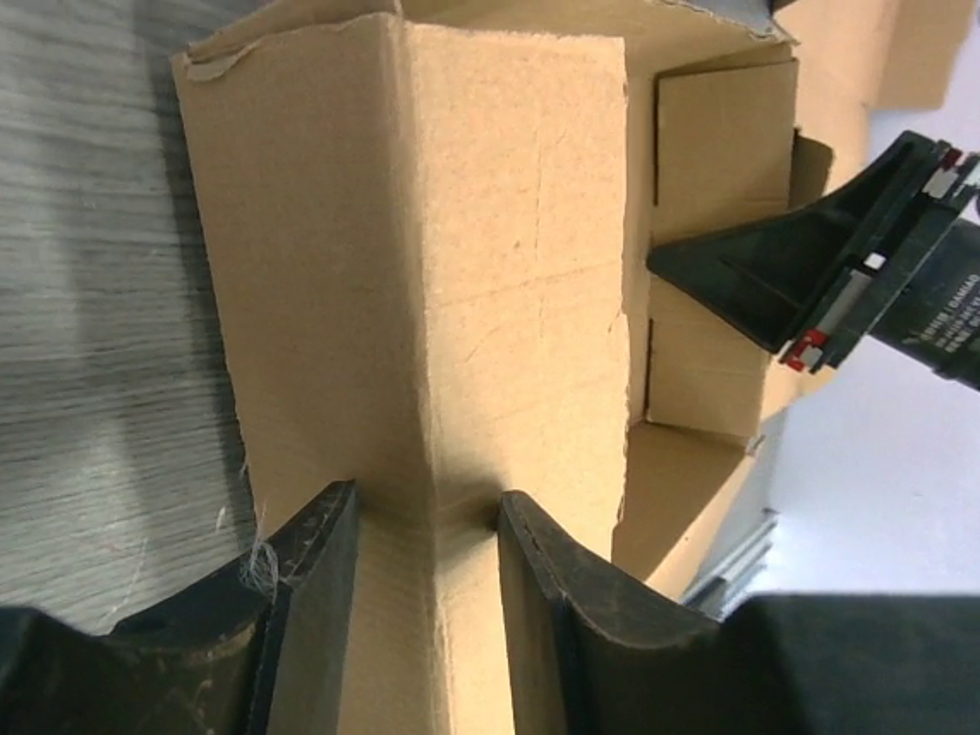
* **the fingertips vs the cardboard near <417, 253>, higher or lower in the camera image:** lower
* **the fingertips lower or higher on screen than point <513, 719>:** higher
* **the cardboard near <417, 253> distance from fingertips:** 54 mm
